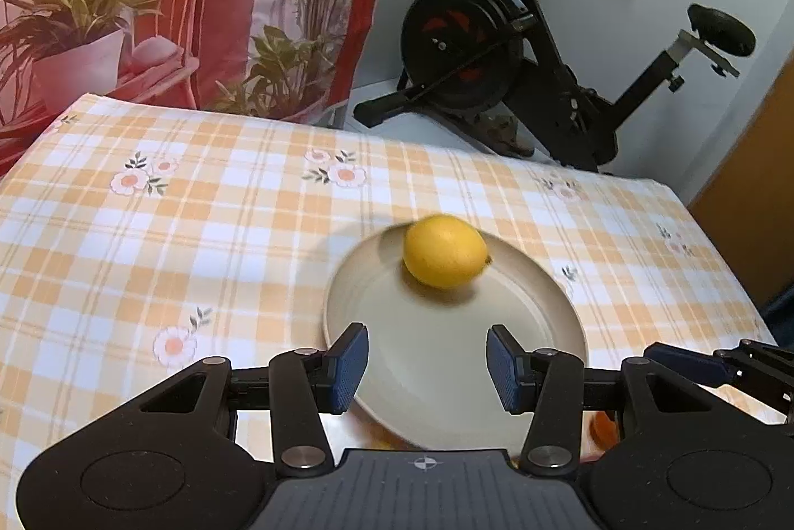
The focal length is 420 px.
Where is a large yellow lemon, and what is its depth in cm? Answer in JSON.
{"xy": [445, 252], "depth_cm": 29.6}
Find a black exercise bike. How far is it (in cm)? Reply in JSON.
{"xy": [464, 33], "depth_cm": 125.4}
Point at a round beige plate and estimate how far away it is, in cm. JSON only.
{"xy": [427, 387], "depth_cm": 26.8}
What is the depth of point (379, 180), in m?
0.41
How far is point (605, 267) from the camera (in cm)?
41.7
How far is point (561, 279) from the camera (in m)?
0.38
